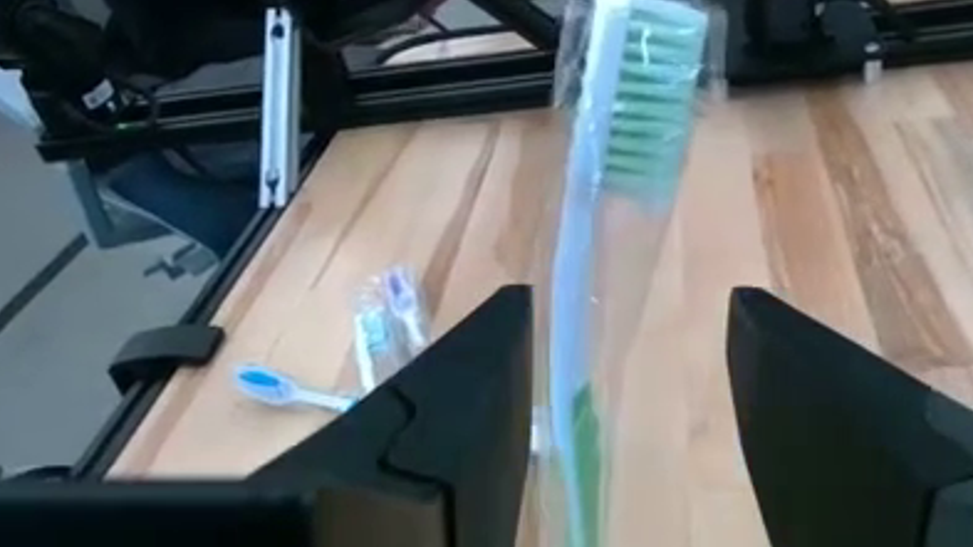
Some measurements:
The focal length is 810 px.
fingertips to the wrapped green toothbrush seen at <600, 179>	0.8 inches
